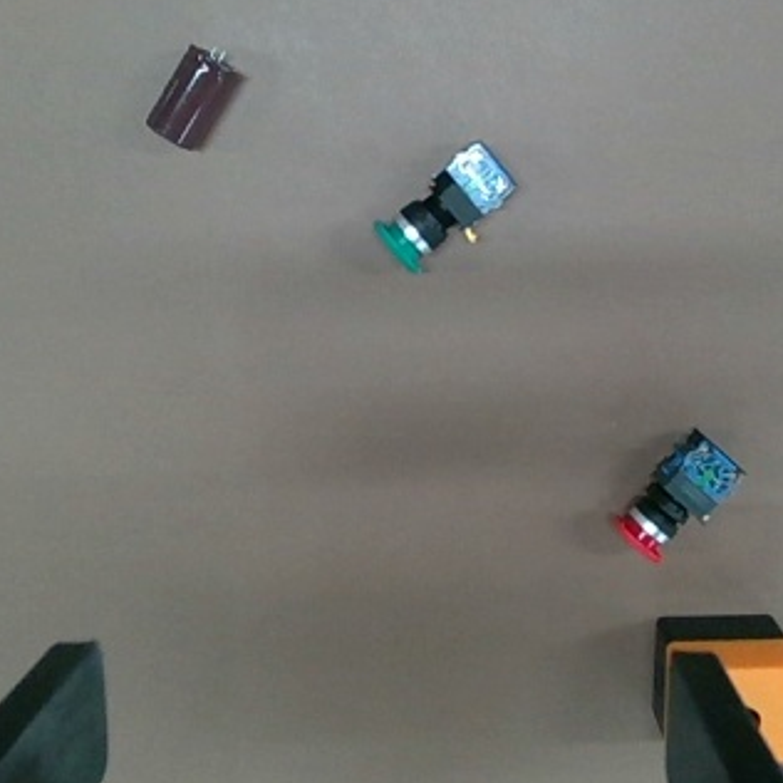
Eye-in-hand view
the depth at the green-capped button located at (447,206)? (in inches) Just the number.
20.9
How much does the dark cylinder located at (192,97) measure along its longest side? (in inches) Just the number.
2.2
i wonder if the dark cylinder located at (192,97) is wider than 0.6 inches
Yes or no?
yes
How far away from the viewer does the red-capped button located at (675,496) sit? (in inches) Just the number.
22.3
